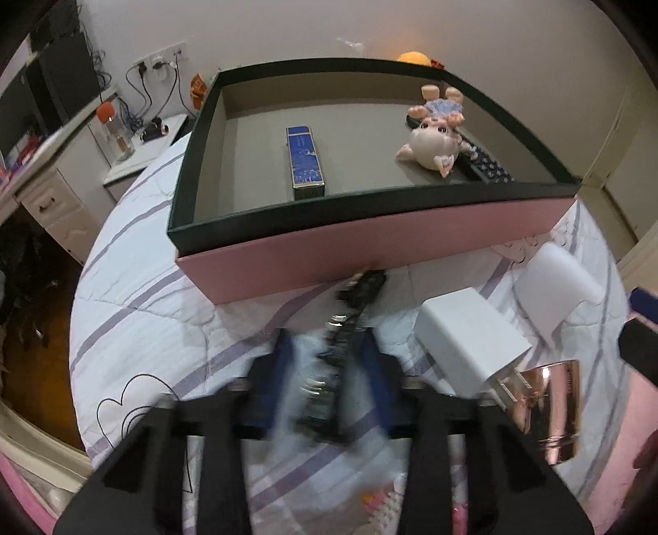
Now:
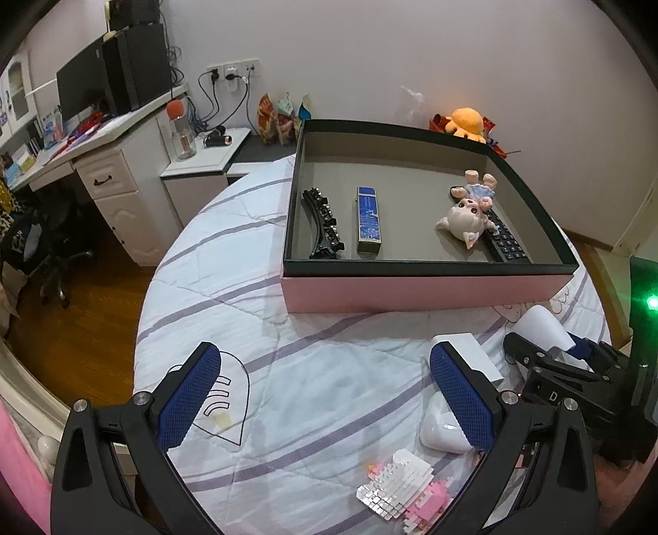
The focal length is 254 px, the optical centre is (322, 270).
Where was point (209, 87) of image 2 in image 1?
[139, 82]
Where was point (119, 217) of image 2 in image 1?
[71, 237]
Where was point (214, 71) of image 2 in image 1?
[141, 64]
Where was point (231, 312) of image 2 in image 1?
[145, 320]
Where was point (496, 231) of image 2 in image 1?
[473, 154]
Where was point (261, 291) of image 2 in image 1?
[177, 284]
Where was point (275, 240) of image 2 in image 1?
hidden
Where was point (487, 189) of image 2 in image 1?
[454, 104]
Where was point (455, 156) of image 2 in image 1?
[407, 84]
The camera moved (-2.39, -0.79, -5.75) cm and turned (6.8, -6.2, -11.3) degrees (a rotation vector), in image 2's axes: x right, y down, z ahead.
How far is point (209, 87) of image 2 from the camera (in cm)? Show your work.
Match in image 1: (139, 82)
Lens distortion: too large to triangulate
Estimated depth: about 85.8 cm
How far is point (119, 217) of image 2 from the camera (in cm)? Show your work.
Match in image 1: (71, 237)
Lens distortion: too large to triangulate
Estimated depth: about 80.0 cm
